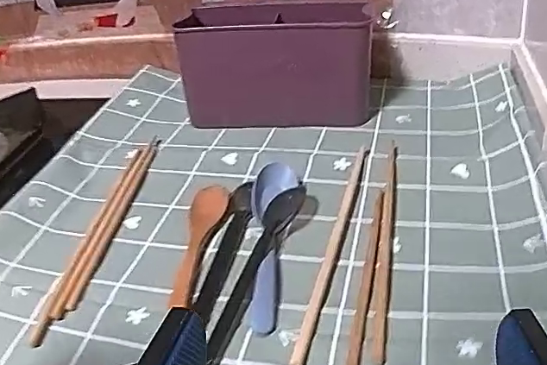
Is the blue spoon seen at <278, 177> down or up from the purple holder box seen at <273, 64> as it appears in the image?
Down
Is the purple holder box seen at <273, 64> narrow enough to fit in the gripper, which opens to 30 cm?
Yes
